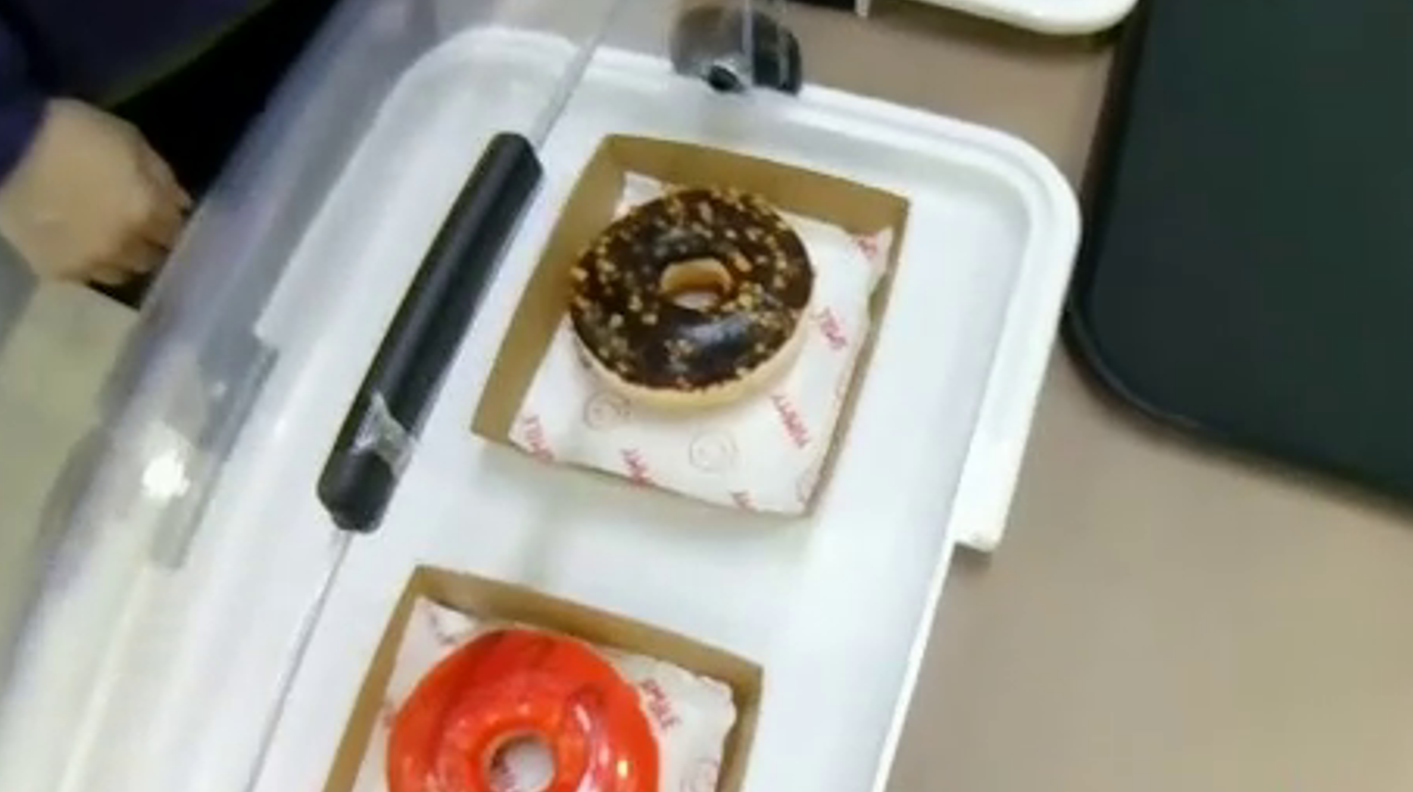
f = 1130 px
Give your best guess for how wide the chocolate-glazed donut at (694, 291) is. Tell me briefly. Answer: My estimate is 0.089 metres.
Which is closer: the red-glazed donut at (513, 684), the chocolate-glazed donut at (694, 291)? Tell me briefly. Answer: I'd say the red-glazed donut.
